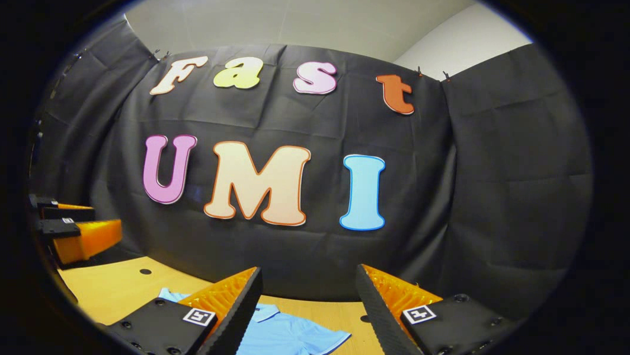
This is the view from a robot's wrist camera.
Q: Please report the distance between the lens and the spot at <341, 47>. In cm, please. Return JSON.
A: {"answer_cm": 199.0}
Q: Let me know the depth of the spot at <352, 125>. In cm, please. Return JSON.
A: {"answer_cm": 74.3}
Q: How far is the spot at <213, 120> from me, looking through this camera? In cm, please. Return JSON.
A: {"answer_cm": 62.7}
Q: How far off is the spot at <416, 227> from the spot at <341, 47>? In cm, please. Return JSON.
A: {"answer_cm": 260.3}
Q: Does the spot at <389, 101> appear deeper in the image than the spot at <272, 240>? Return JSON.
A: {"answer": true}
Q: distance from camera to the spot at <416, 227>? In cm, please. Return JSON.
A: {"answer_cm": 66.8}
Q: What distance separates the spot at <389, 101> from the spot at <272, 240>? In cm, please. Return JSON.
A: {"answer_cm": 87.0}
